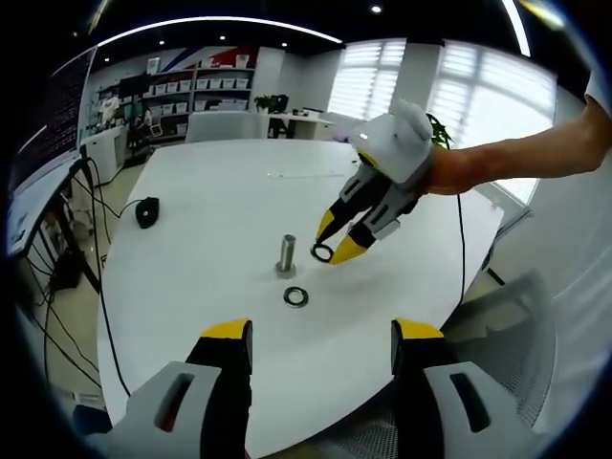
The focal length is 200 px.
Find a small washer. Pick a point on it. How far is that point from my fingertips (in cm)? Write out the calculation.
Where the fingertips would meet: pixel (321, 328), depth ≈ 11.6 cm
Small washer: pixel (290, 291), depth ≈ 28.5 cm
Ahead = object depth - fingertip depth = 28.5 - 11.6 = 16.9 cm
Right of the fingertips ≈ -4.1 cm
Down from the fingertips ≈ 2.5 cm
Straight-line distance = √(ahead² + right² + down²) = √(16.9² + (-4.1)² + 2.5²) = 17.6 cm
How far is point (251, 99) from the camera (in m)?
3.70
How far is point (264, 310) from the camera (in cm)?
25.0
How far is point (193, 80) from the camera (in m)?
2.76
